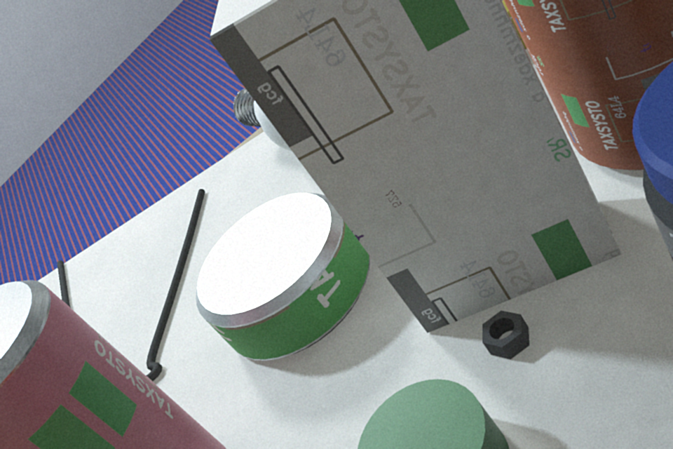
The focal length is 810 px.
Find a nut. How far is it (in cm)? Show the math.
Location: (502, 327)
Edges: (486, 349), (525, 320)
Apparent size = √((525 − 486)² + (349 − 320)²) = 49 px
Physical size ≈ 1.8 cm
Depth = focal length × physical size ÷ apparent size = 810 × 1.8 ÷ 49 = 29.8 cm
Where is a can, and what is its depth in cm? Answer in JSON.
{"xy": [282, 277], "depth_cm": 36.6}
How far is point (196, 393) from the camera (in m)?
0.399
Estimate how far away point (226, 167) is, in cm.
55.8
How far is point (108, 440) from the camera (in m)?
0.285
